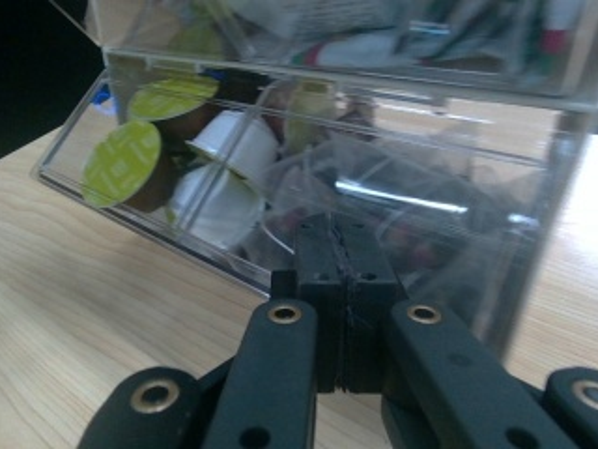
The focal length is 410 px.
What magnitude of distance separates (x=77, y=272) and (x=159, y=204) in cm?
12.3

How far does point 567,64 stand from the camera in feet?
0.38

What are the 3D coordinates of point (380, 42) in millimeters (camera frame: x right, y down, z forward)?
(29, -66, 146)

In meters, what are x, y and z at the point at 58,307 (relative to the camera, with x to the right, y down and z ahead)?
(-0.160, 0.055, 0.267)

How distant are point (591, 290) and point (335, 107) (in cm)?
17.2

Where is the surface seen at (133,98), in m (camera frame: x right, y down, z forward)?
(-0.101, -0.077, 0.247)

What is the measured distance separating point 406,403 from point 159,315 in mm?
210

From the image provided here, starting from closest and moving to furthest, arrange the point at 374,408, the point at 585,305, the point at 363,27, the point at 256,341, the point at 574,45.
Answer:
the point at 256,341 < the point at 574,45 < the point at 363,27 < the point at 374,408 < the point at 585,305

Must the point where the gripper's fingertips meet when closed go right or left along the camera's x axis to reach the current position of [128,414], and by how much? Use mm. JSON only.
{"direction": "left", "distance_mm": 30}

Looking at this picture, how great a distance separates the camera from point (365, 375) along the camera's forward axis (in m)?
0.08

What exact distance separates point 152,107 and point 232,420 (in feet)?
0.71

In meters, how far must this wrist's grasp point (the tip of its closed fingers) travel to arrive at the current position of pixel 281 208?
0.07

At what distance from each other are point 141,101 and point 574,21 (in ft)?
0.70

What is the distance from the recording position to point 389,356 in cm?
7.6

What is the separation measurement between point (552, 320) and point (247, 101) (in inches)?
7.82

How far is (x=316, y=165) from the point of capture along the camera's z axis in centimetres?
20.4

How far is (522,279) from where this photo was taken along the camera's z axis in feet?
0.49

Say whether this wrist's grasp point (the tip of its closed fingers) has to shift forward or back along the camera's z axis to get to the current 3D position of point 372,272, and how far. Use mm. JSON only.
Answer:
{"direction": "back", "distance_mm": 28}

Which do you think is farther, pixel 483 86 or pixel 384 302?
pixel 483 86

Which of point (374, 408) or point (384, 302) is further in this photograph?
point (374, 408)

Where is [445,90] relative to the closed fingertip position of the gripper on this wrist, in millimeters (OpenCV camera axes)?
(42, -51, 24)

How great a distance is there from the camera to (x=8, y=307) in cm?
27.4

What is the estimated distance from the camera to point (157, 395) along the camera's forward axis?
5.6 centimetres

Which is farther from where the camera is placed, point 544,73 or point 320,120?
point 320,120

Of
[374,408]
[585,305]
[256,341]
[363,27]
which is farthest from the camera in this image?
[585,305]

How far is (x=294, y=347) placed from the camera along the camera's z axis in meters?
0.06

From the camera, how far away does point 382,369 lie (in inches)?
3.17
